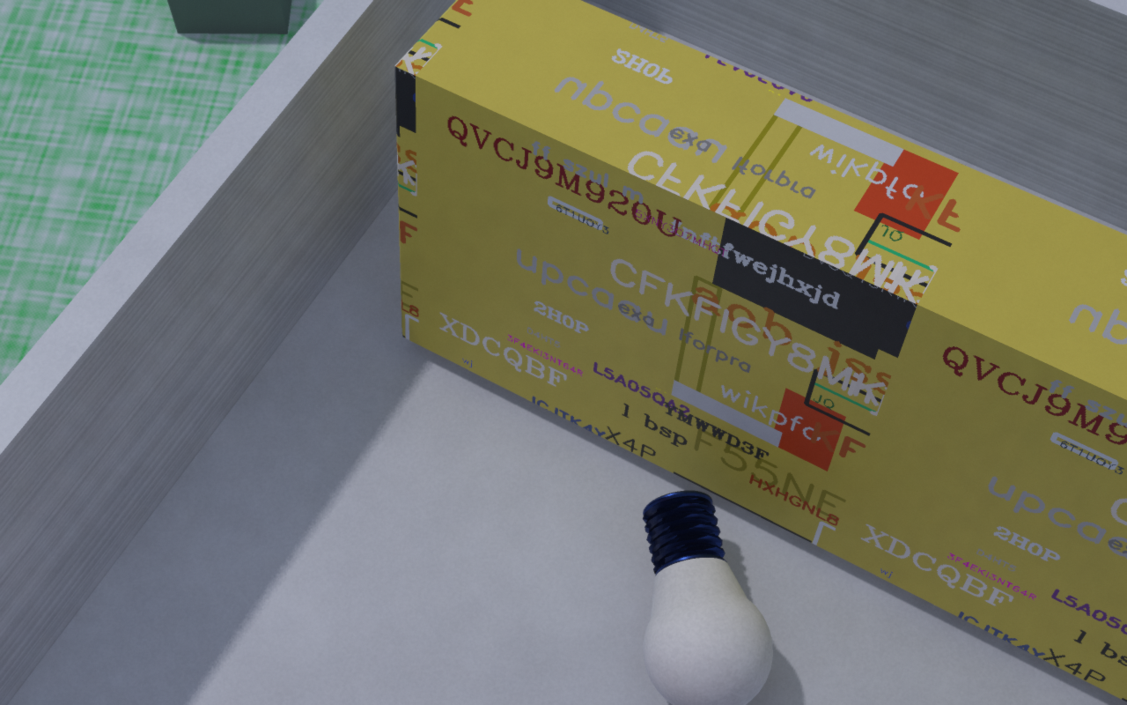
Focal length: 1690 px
- Tell me whether the surface at [55, 264] is closer to the camera than the surface at [936, 198].
[A] No
[B] Yes
- [A] No
- What's the distance to the bulb near [699, 610] from the camera position?
[A] 60 cm
[B] 36 cm
- [B] 36 cm
- Depth of the surface at [272, 270] from the viewer?
[A] 22 cm
[B] 136 cm
[C] 40 cm
[D] 74 cm
- [C] 40 cm
- Depth-wise, the surface at [846, 66] or the surface at [136, 671]: which comes first?
[A] the surface at [846, 66]
[B] the surface at [136, 671]
- [B] the surface at [136, 671]
- How far off is the surface at [287, 212] from whoever took this picture?
[A] 40 cm
[B] 15 cm
[C] 64 cm
[D] 25 cm
- [A] 40 cm
